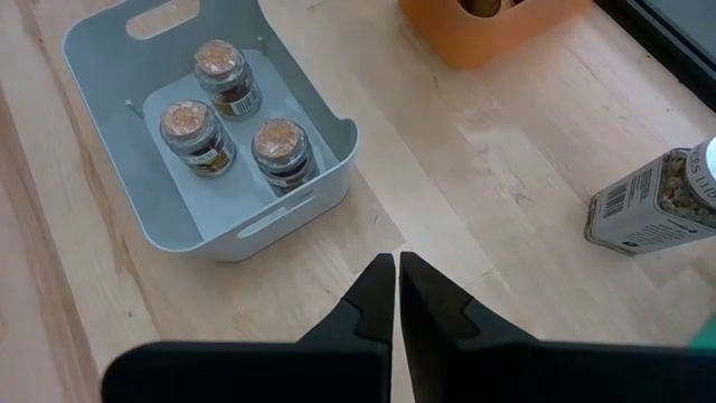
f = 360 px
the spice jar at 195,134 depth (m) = 0.25
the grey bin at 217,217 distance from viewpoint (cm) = 28
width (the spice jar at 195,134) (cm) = 4
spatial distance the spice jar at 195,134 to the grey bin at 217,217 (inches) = 3
